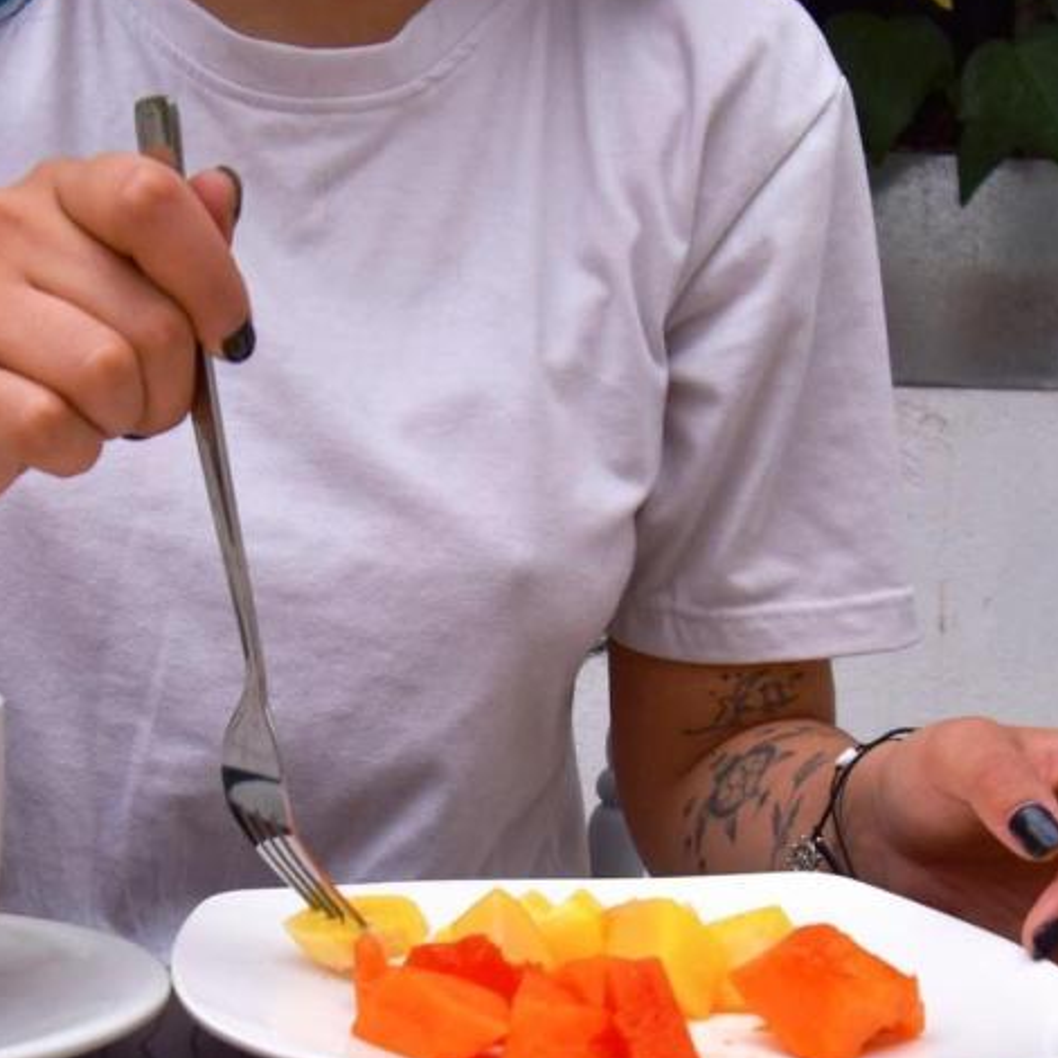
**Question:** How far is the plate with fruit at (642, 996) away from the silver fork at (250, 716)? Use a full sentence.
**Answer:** The direct distance between the plate with fruit at (642, 996) and the silver fork at (250, 716) works out to 16.5 cm.

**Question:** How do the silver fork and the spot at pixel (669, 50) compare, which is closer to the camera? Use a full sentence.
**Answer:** Between the spot at pixel (669, 50) and the silver fork, the nearer to the camera turns out to be the silver fork.

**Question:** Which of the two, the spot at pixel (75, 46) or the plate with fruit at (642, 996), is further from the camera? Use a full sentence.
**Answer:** When the spot at pixel (75, 46) and the plate with fruit at (642, 996) are compared by camera distance, the farther is the spot at pixel (75, 46).

